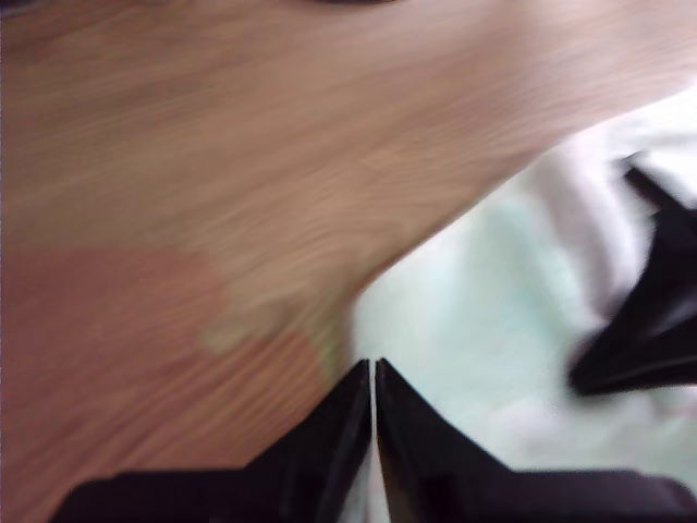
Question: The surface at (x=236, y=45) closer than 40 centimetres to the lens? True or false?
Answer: true

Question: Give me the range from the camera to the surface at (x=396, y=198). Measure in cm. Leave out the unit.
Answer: 25.1

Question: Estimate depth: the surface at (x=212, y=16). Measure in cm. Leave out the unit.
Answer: 26.2

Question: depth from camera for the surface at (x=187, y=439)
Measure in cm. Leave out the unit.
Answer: 18.7

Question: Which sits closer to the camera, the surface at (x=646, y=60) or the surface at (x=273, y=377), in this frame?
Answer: surface at (x=273, y=377)

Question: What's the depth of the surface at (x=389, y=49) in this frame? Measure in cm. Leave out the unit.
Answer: 28.7

